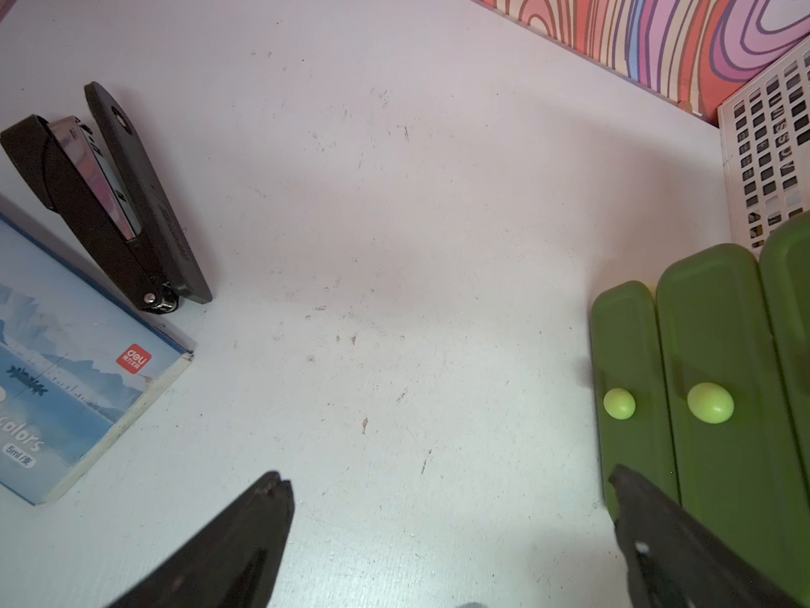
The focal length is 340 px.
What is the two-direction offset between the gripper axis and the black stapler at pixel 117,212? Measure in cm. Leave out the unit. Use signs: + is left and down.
[21.8, -3.5]
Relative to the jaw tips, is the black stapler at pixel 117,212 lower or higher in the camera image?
higher
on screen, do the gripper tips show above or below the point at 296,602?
above
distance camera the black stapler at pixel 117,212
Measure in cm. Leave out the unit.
22.4
